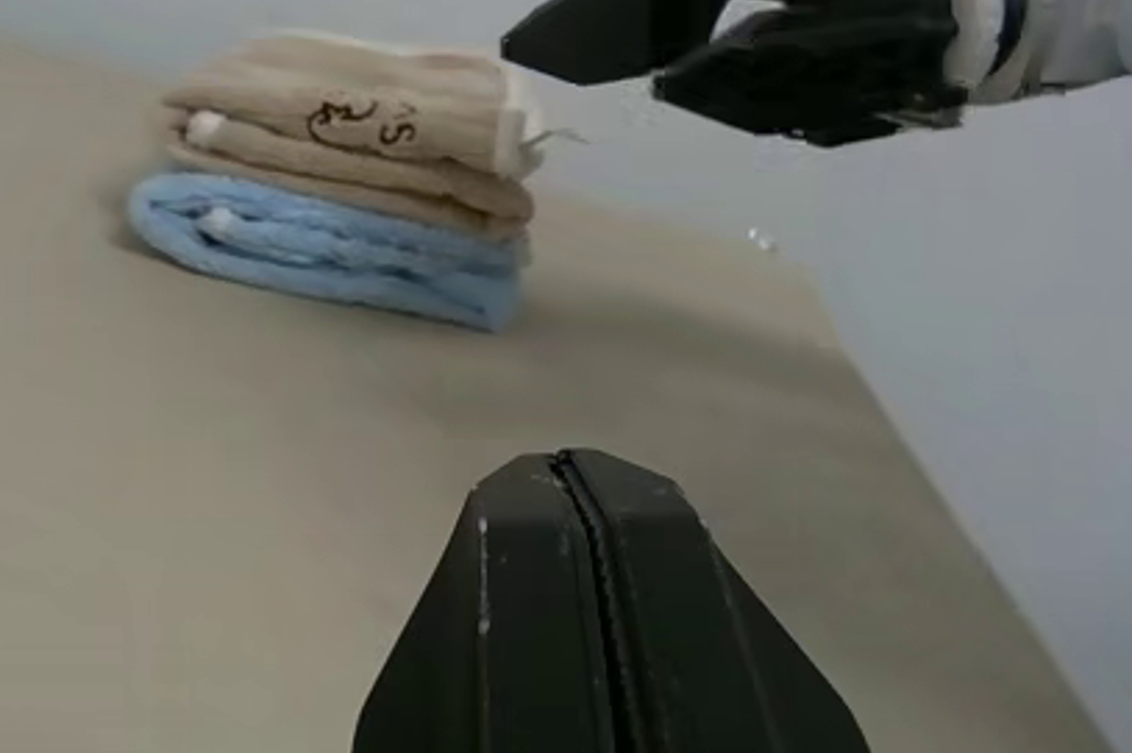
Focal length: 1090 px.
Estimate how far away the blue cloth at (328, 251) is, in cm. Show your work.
True span ≈ 15.2 cm
Endpoints: (128, 204), (515, 296)
Span in the image = √((515 − 128)² + (296 − 204)²) = 398 px
Depth = focal length × true span ÷ span in the image = 1090 × 15.2 ÷ 398 = 41.6 cm
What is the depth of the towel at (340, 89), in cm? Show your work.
True span ≈ 13.9 cm
Endpoints: (207, 67), (541, 124)
Span in the image = √((541 − 207)² + (124 − 67)²) = 339 px
Depth = focal length × true span ÷ span in the image = 1090 × 13.9 ÷ 339 = 44.7 cm
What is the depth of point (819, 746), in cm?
6.3
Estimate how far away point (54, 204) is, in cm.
44.6
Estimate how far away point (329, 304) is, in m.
0.43
